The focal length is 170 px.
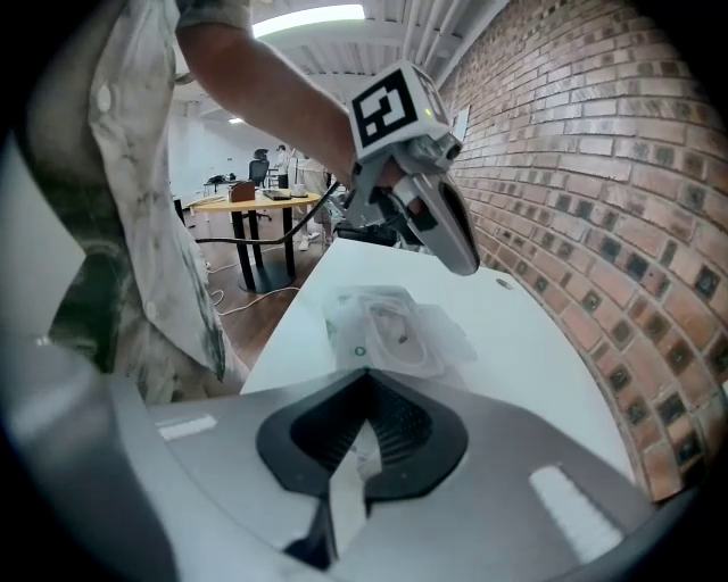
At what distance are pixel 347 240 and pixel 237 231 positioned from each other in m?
1.040

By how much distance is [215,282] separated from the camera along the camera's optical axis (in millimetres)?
1303

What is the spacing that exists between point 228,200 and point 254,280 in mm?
752

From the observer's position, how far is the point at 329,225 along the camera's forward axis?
5.556 feet

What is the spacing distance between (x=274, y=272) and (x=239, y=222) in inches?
25.27

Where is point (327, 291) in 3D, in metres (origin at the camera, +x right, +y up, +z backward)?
(-0.064, -0.010, -0.280)

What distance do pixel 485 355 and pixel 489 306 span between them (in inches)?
5.70

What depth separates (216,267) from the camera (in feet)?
4.840

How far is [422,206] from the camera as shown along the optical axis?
12.2 centimetres

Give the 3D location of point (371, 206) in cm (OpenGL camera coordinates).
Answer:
(0.6, 7.8, -16.0)

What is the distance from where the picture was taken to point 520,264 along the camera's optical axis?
0.451 meters

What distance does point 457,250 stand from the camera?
12.7 cm

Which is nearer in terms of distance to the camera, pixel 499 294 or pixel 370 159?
pixel 370 159

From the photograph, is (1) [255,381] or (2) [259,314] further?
(2) [259,314]

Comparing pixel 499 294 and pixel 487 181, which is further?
pixel 487 181

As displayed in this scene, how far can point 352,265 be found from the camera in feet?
1.195

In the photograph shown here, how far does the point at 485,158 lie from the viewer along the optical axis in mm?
654
